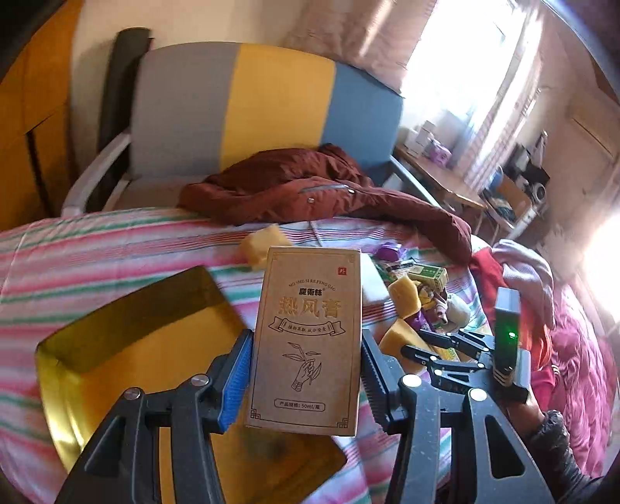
Which has the larger depth value, the point at (369, 350) or the gold-lined open box at pixel (128, 349)?
Answer: The gold-lined open box at pixel (128, 349)
Which has the larger depth value, the point at (285, 124) or the point at (480, 118)?
Answer: The point at (480, 118)
Which has the larger depth value, the point at (352, 168) or the point at (424, 323)?
Answer: The point at (352, 168)
Which has the larger depth value, the point at (392, 363) or the point at (282, 299)?
Answer: The point at (282, 299)
Estimate the real-world distance between the gold-lined open box at pixel (128, 349) and the point at (369, 350). Answer in centimetres.
Answer: 28.0 centimetres
